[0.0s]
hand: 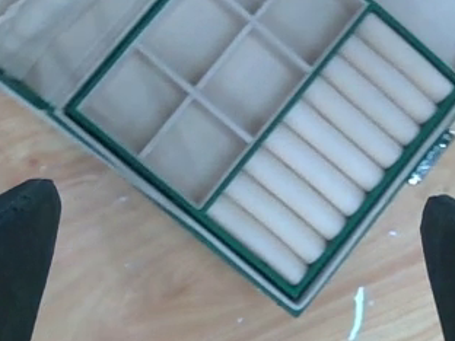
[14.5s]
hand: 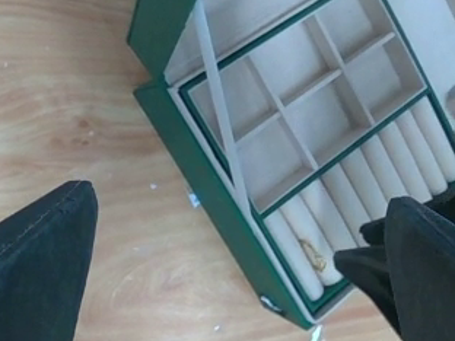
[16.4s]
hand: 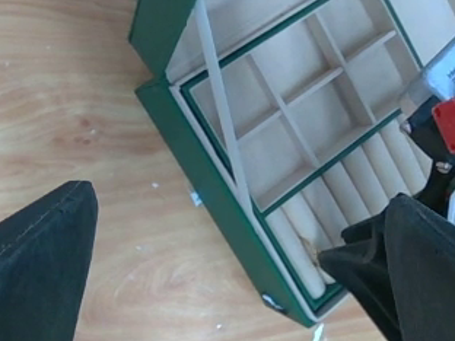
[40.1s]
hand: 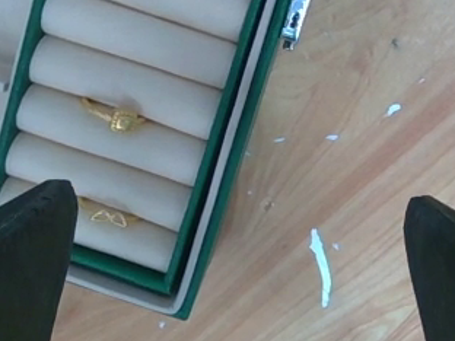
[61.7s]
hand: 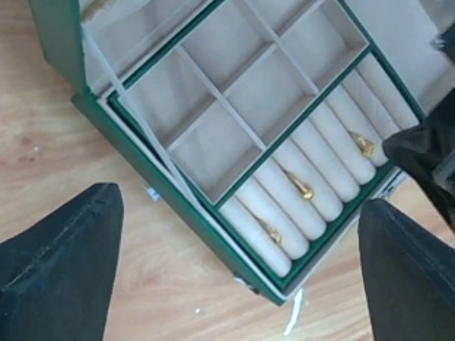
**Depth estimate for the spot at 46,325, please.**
9.6 centimeters

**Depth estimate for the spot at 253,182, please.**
37.6 centimeters

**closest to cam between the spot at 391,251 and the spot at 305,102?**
the spot at 391,251

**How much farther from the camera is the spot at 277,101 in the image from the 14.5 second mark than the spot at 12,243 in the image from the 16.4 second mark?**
26.4 centimeters

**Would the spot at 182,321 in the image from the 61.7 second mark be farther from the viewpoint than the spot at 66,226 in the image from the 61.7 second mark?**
yes

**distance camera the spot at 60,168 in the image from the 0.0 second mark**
38.4 centimeters

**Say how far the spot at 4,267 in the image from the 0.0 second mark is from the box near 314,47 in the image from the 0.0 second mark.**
25.3 centimeters

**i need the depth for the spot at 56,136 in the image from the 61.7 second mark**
38.6 centimeters

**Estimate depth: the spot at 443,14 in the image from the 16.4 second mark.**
42.9 centimeters

